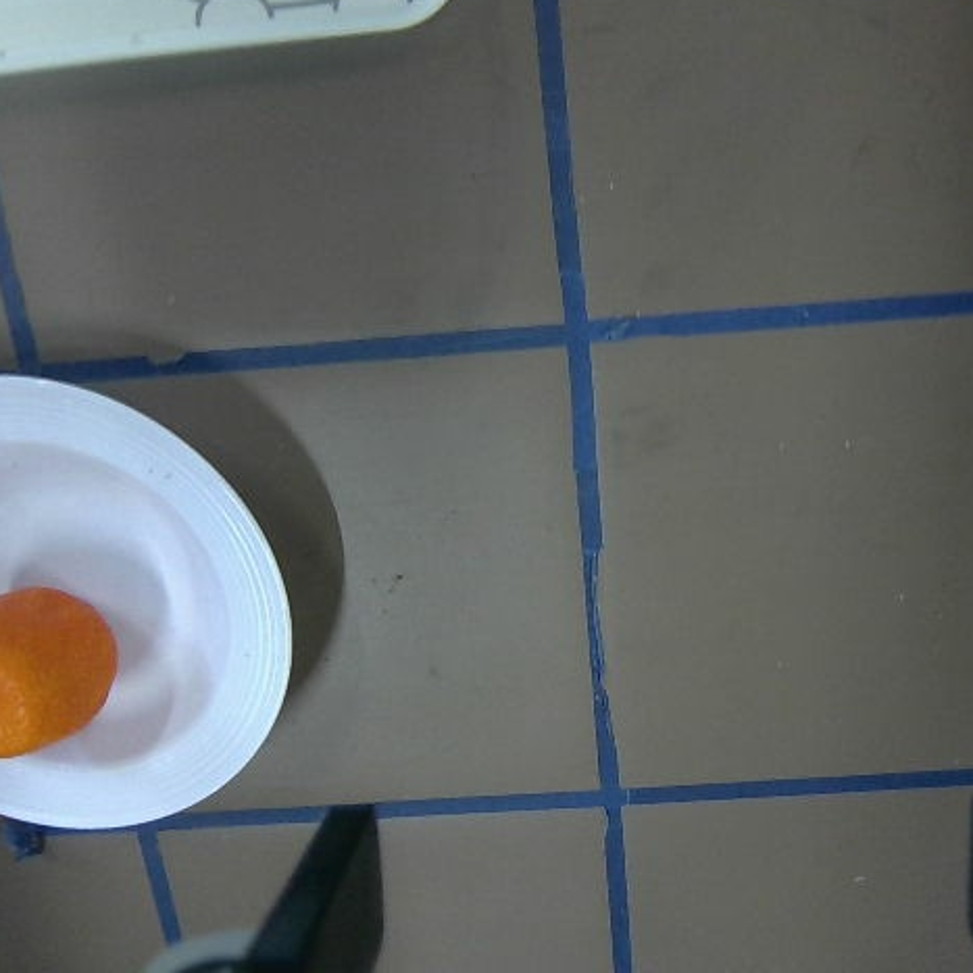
In the image, the sideways direction toward the orange at 19,671 for the gripper is left.
Looking at the image, the plate at 57,488 is positioned relative to the orange at 19,671 in this vertical direction: up.
To be in the horizontal centre of the wrist-camera image, the plate at 57,488 would need to be nudged to the right.
